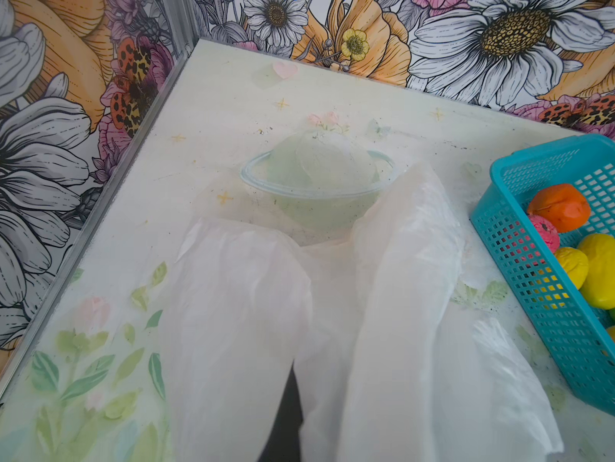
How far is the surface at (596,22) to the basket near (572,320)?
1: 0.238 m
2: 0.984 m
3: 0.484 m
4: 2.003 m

3

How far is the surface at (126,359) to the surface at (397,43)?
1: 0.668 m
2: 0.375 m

1

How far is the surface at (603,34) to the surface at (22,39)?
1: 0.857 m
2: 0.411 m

1

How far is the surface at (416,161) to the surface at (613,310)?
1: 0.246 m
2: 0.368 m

2

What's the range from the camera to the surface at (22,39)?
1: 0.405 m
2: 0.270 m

2

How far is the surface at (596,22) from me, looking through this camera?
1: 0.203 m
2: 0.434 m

2

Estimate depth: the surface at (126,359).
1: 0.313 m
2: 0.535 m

1

